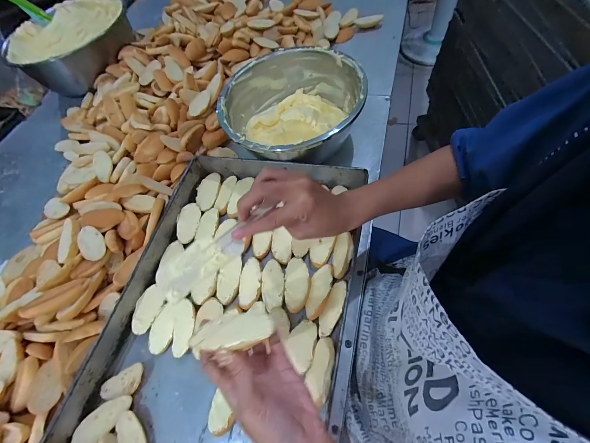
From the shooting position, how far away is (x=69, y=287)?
17.05 inches

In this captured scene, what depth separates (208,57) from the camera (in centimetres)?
80.2

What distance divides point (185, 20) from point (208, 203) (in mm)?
662

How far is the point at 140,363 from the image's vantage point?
43.1cm

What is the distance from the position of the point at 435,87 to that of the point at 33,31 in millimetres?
1427

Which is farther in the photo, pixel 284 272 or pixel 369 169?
pixel 369 169

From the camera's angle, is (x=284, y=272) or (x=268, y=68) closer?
(x=284, y=272)

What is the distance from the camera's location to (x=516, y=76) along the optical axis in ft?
2.442

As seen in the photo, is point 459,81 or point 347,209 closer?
point 347,209

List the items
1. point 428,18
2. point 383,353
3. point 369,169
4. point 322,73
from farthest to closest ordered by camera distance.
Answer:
point 428,18 > point 322,73 > point 369,169 > point 383,353

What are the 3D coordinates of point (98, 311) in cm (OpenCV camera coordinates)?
(-34.0, 15.6, 46.3)

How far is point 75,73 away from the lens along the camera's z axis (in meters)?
0.787

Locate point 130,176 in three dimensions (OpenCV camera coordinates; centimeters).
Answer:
(-34.0, -9.3, 55.5)

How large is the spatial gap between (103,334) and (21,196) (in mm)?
528

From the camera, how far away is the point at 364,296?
445 millimetres

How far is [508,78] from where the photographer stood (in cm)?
75.7

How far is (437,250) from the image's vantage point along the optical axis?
0.716 ft

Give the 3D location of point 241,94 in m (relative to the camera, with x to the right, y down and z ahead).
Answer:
(-0.119, -0.284, 0.598)

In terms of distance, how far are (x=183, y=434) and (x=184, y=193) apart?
1.314 feet

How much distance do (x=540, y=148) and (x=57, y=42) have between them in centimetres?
107.2

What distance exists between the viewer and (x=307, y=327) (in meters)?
0.421

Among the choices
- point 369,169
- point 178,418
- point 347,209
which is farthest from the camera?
point 369,169

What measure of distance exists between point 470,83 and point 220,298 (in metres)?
0.943
